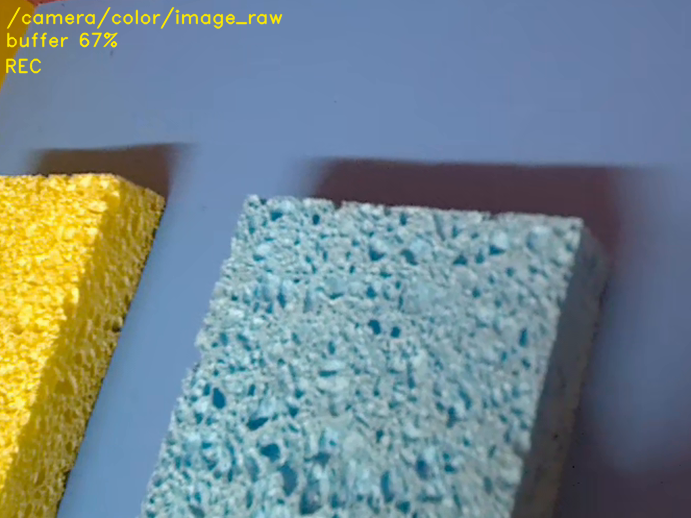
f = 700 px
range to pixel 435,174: 0.146 m
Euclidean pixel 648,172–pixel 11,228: 0.170 m
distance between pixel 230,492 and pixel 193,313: 0.062 m
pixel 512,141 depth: 0.138 m
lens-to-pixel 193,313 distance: 0.176 m
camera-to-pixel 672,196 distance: 0.114 m
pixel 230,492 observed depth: 0.122 m
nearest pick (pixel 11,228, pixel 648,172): pixel 648,172
